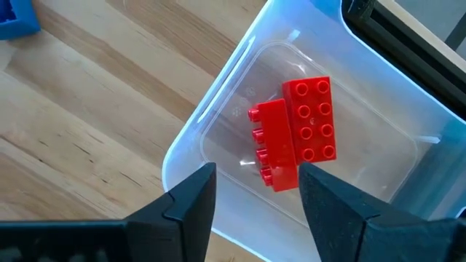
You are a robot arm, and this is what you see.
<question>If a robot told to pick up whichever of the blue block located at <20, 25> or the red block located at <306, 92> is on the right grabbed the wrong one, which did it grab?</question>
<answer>the blue block</answer>
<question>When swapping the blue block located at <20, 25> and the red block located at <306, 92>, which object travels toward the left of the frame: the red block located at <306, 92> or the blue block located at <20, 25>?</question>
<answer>the red block</answer>
